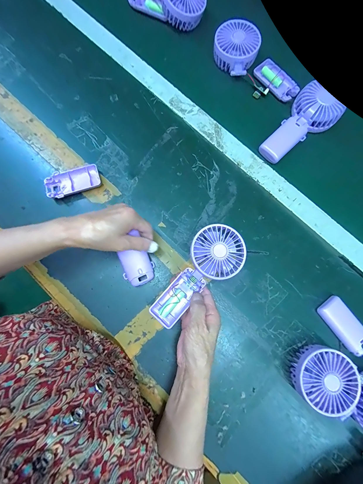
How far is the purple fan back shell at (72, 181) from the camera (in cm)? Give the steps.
Edges: (45, 189), (99, 174)
Real span ≈ 10.0 cm
Apparent span = √((99 − 45)² + (189 − 174)²) = 56 px
Focal length ≈ 220 px
Distance = focal length × real span / apparent span = 220 × 10.0 / 56 = 39.3 cm
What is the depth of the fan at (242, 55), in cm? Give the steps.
Edges: (227, 20), (285, 102)
Real span ≈ 19.6 cm
Apparent span = √((285 − 227)² + (102 − 20)²) = 100 px
Distance = focal length × real span / apparent span = 220 × 19.6 / 100 = 43.1 cm
